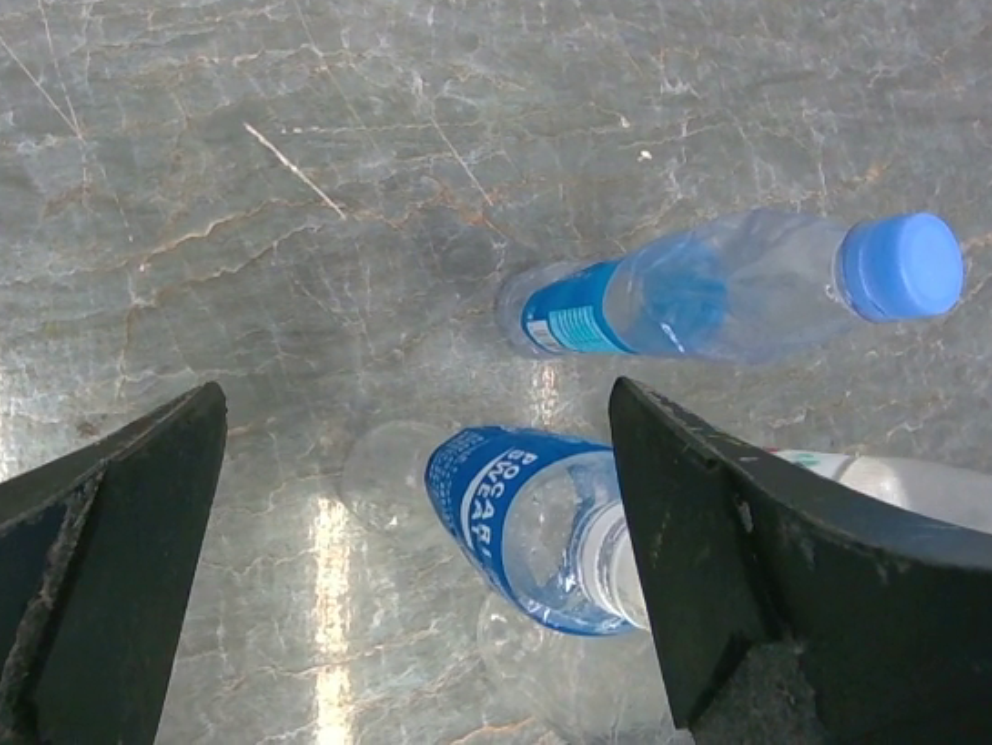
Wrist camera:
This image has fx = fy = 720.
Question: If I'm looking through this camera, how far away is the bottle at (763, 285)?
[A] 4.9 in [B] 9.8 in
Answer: B

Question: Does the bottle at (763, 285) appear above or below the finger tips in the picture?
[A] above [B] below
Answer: A

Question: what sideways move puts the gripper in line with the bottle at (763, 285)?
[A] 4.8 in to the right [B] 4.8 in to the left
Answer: A

